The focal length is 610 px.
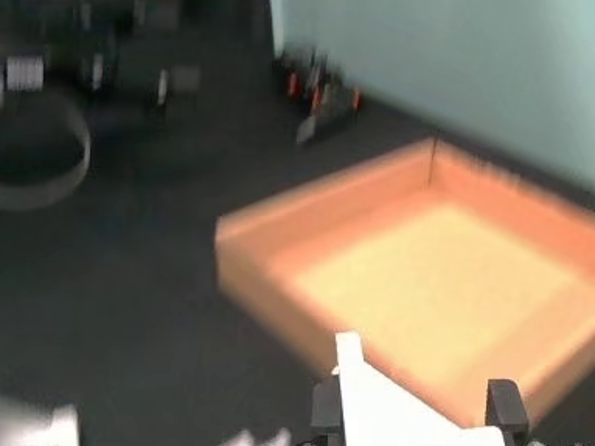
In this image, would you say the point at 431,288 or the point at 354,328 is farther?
the point at 431,288

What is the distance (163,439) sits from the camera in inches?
12.00

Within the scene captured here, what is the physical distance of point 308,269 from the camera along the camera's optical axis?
41.3 centimetres

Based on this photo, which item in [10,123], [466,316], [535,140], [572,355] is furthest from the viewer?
[535,140]

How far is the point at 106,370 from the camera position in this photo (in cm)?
34.2

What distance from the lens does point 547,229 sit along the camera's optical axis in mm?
418

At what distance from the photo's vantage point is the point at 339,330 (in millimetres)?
312

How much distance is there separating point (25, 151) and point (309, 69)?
0.28 meters

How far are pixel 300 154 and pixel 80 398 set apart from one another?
297mm

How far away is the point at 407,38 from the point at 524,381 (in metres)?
0.80

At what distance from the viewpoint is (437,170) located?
0.48 metres

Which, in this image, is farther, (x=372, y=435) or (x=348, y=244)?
(x=348, y=244)

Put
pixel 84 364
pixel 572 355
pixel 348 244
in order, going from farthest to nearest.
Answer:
1. pixel 348 244
2. pixel 84 364
3. pixel 572 355

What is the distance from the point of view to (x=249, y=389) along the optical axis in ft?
1.08

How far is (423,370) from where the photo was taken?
0.34m

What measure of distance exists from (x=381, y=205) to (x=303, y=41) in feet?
2.61

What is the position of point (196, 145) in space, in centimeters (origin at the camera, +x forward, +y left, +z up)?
(57.0, 9.0, 7.1)

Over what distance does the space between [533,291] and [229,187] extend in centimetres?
25.0

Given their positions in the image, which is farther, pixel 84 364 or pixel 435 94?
pixel 435 94

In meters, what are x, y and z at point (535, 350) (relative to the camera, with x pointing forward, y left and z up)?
(0.348, -0.139, -0.075)

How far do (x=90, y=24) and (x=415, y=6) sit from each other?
61.9cm

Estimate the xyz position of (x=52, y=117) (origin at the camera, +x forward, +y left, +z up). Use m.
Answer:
(0.607, 0.231, 0.101)

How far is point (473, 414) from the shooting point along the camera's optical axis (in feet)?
1.01
